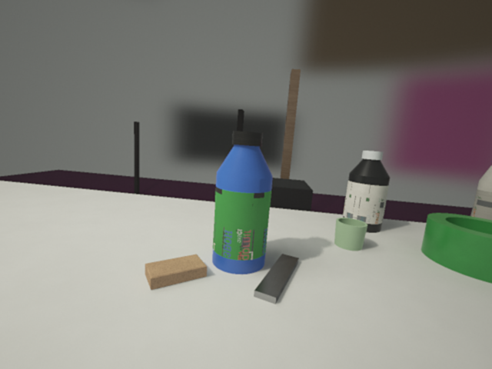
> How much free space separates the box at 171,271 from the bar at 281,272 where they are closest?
5 centimeters
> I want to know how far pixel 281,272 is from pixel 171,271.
10 centimeters
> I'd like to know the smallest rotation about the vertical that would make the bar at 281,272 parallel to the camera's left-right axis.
65 deg
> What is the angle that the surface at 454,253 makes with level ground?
90 deg
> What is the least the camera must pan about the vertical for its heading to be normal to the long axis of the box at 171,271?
32 deg
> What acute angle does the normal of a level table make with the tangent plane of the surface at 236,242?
0 deg
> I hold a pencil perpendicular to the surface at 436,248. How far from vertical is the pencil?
90 deg
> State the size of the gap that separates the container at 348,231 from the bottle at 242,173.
11 centimeters
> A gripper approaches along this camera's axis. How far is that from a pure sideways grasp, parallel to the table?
10 deg
